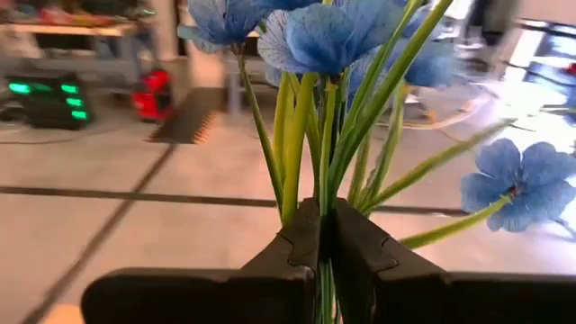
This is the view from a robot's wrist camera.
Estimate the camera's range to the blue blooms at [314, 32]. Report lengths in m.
Depth: 0.09 meters.
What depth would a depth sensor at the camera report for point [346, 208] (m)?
Point [346, 208] sits about 0.10 meters away.
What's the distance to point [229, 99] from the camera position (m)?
Looks like 2.93 meters.
